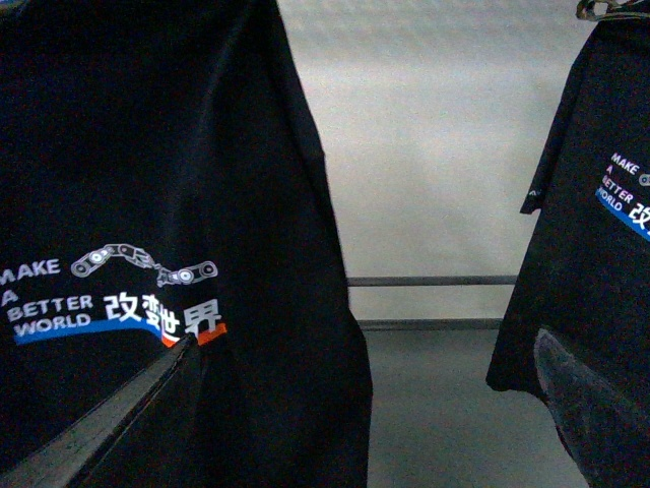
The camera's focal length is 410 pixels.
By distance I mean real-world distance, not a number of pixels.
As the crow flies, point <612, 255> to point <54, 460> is 729 mm.
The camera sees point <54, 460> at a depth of 63 mm.
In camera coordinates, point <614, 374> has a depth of 79 mm.
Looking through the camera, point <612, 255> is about 611 mm away.
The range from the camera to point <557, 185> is 665 mm.
